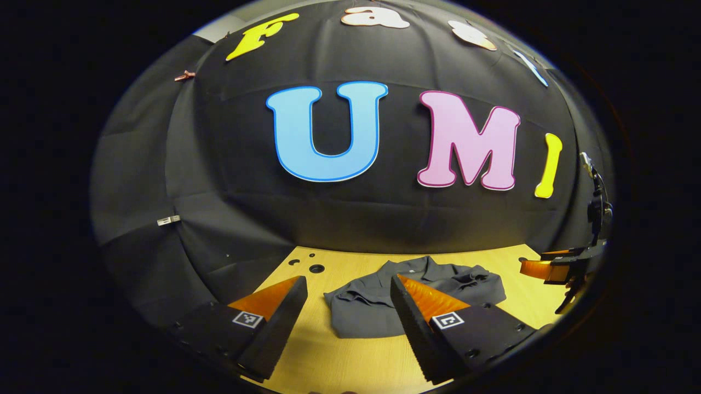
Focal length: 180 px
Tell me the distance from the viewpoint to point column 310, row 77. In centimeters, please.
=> Somewhere near 36.4 centimeters.
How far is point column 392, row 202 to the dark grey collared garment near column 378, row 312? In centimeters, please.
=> Around 34.0 centimeters.
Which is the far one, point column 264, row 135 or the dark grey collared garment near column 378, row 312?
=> Point column 264, row 135, I'd say.
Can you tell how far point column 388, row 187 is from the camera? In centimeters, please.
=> Estimated at 47.3 centimeters.
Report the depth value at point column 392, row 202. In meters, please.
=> It's about 0.495 meters away.
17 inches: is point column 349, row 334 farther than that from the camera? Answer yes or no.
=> no
